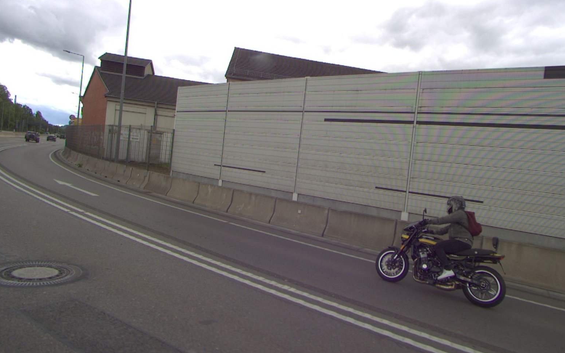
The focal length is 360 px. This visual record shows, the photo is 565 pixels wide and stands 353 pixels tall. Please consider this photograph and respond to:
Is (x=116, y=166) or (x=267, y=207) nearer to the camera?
(x=267, y=207)

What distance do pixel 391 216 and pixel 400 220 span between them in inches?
51.8

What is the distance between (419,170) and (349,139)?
7.98ft

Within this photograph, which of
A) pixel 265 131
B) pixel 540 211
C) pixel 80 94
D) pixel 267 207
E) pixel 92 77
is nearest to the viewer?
pixel 540 211

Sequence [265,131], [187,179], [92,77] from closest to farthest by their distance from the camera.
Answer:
[265,131] < [187,179] < [92,77]

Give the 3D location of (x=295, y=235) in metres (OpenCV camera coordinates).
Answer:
(0.37, 1.59, 9.94)

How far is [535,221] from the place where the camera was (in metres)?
8.68

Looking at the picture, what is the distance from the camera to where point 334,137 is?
39.2 ft

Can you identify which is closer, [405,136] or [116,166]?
[405,136]

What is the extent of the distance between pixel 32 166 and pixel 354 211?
19536 mm

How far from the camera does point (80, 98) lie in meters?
41.9

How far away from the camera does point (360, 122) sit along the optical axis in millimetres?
11365

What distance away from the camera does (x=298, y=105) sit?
12.9 m

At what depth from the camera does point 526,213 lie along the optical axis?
8784mm

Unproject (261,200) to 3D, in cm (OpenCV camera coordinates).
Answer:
(-69, 77, 1207)

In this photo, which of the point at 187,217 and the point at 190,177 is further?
the point at 190,177

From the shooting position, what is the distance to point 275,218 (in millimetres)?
11505

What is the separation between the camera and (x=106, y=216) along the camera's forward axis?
28.7ft

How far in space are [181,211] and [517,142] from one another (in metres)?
9.74

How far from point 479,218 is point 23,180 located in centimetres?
1517

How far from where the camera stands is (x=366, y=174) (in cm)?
1121

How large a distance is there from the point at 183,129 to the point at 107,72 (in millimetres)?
23247

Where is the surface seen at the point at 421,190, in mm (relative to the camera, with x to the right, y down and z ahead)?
(4021, 401, 10217)
